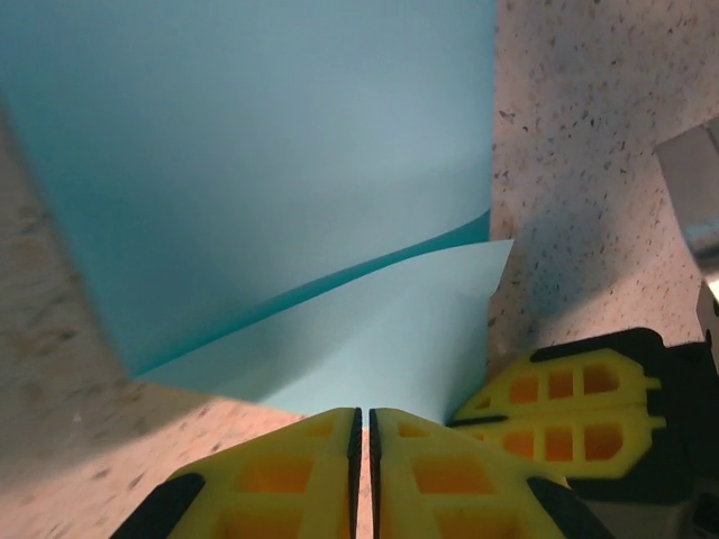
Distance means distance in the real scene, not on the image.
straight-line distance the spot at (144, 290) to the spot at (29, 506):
0.048 meters
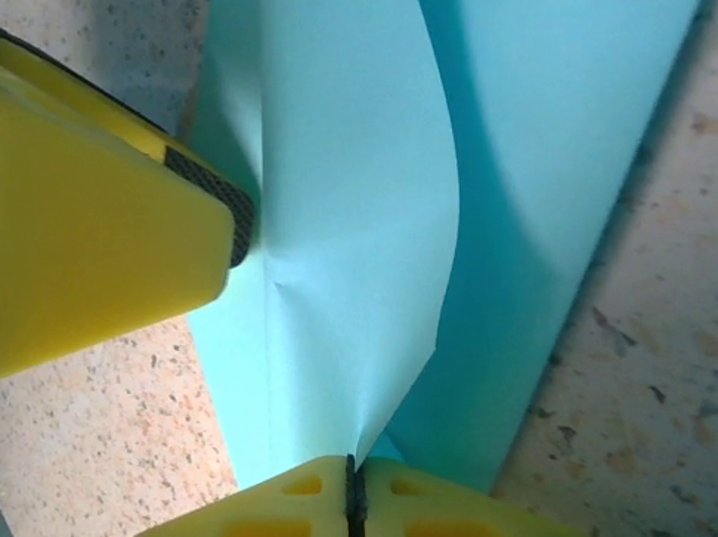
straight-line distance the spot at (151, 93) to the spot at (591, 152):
0.114 meters
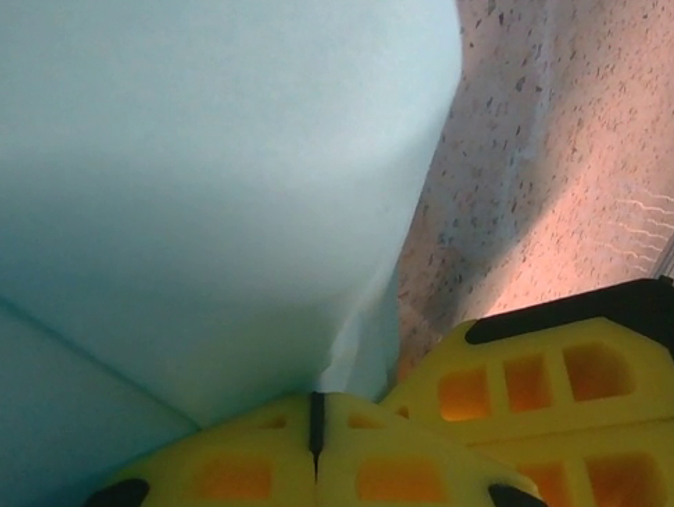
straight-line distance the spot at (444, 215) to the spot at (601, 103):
0.098 meters
